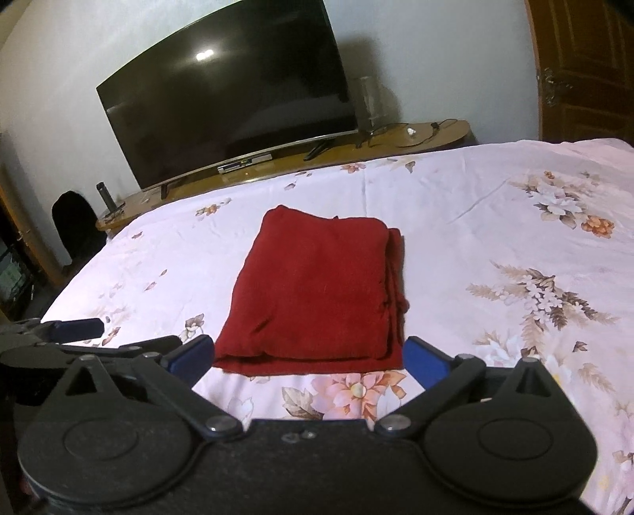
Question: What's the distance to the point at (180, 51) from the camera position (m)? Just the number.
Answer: 0.906

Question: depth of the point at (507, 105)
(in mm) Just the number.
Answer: 1042

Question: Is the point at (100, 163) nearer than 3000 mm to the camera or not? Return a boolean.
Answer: true

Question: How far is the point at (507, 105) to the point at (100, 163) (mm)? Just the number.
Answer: 2531

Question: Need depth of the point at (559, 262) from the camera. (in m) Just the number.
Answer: 0.309

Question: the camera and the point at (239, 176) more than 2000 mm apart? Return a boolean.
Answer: false

